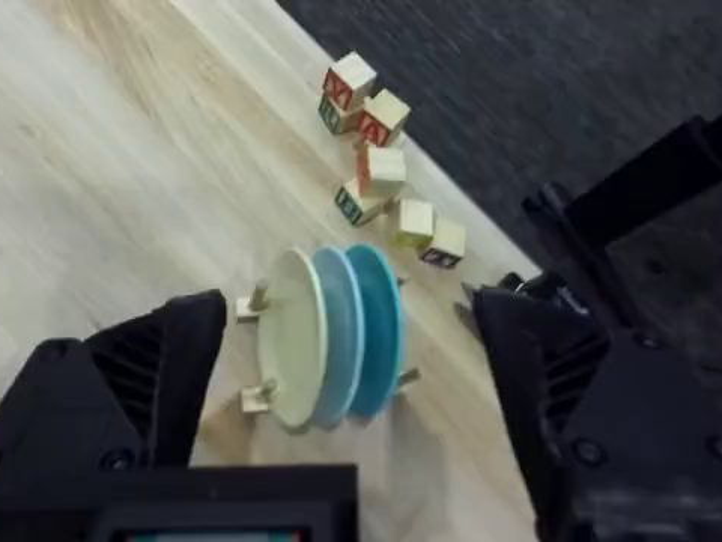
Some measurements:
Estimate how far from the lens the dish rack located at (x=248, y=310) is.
About 403 millimeters.
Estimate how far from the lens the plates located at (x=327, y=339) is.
About 306 millimeters.
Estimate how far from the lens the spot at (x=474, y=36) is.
About 1826 millimeters.
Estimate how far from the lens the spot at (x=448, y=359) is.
About 455 millimeters.
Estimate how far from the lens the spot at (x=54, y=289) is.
About 383 millimeters.
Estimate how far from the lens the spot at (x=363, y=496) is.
About 398 millimeters.
